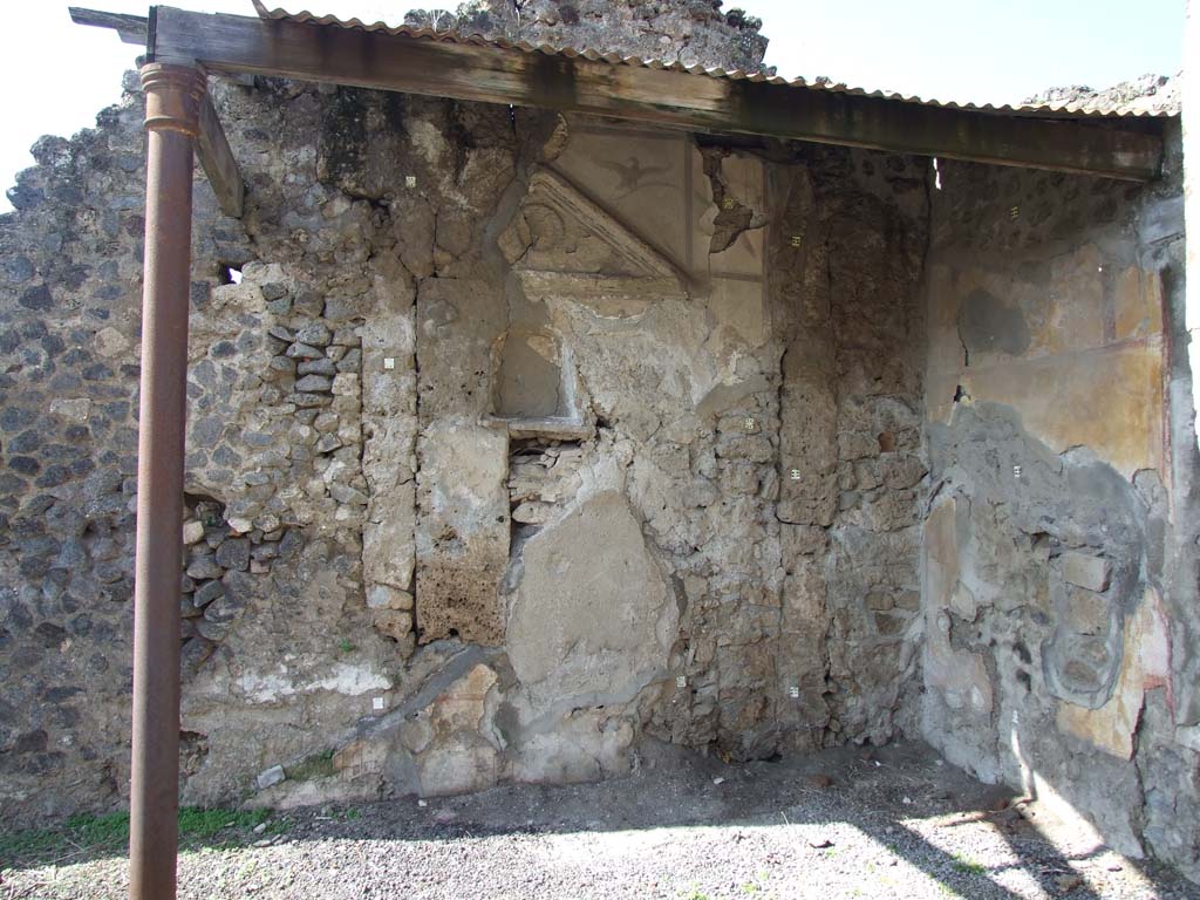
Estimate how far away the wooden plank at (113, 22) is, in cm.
362.7
